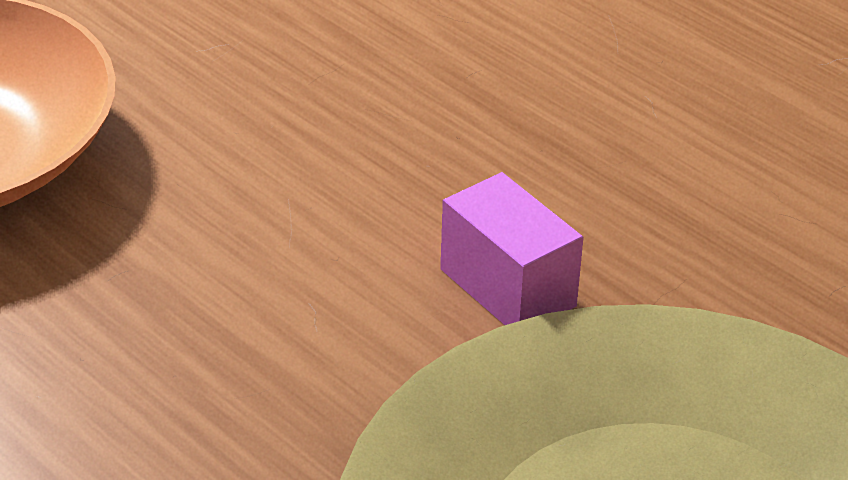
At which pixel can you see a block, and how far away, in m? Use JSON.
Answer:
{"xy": [510, 251], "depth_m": 0.701}

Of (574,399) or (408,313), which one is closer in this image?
(574,399)

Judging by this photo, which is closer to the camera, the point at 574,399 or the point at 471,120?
the point at 574,399

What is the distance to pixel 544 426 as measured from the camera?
674mm

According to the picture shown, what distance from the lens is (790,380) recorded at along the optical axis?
684 millimetres

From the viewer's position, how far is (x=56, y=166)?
2.424ft

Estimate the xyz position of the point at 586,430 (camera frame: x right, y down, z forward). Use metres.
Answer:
(0.057, 0.067, 0.676)

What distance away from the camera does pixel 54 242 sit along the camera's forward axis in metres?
0.754

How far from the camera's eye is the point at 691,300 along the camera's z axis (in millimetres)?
736

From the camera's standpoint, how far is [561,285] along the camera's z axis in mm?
717

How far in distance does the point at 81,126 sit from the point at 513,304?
0.201 meters

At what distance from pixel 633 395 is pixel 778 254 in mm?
110

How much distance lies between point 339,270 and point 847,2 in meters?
0.302

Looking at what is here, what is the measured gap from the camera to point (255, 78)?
0.840 m

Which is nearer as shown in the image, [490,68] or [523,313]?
[523,313]

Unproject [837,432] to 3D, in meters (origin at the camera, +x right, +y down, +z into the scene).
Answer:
(0.144, 0.067, 0.668)

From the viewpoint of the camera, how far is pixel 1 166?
30.83 inches
